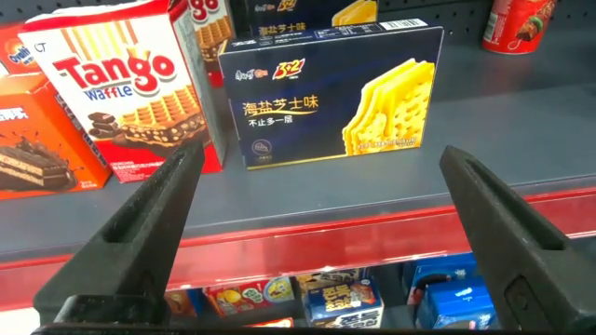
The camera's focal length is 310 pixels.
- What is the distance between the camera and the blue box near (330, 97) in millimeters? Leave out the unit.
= 222
